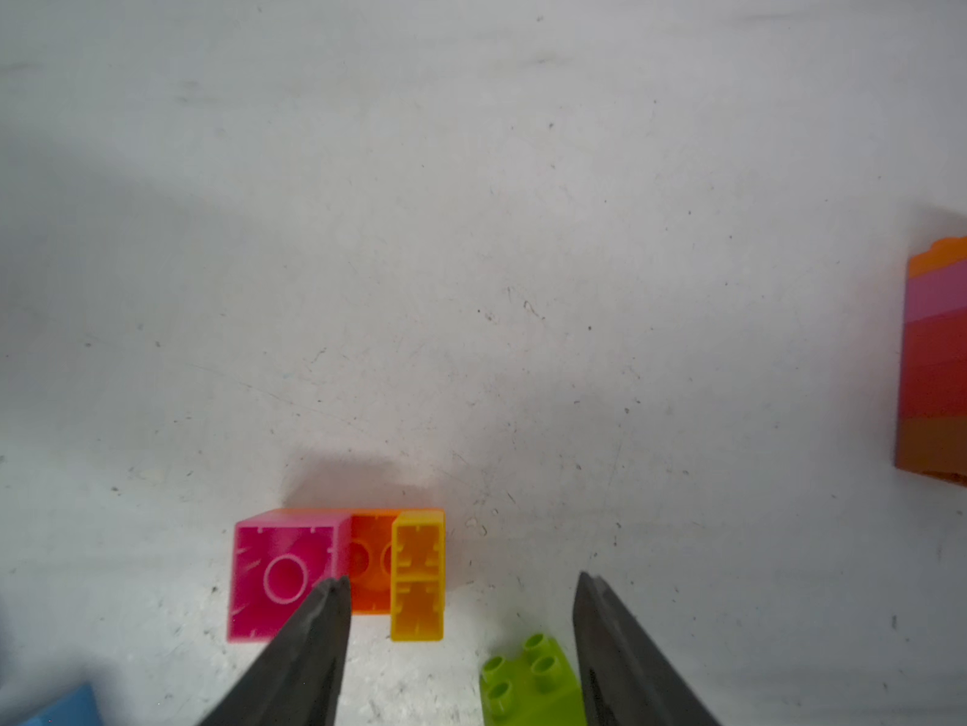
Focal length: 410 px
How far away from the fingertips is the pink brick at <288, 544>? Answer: 7 centimetres
